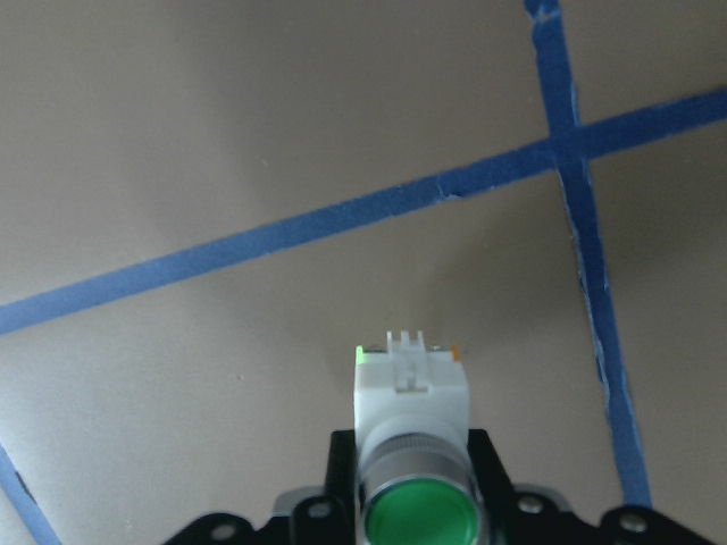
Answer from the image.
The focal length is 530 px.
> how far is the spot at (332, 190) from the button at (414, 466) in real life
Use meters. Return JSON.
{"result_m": 0.092}
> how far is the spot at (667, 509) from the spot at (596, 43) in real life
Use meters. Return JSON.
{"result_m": 0.181}
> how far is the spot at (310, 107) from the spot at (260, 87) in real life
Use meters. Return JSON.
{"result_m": 0.017}
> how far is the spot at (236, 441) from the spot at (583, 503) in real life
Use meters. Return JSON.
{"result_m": 0.140}
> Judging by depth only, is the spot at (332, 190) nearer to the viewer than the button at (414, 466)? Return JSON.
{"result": false}
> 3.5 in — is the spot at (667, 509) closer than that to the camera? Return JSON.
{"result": false}
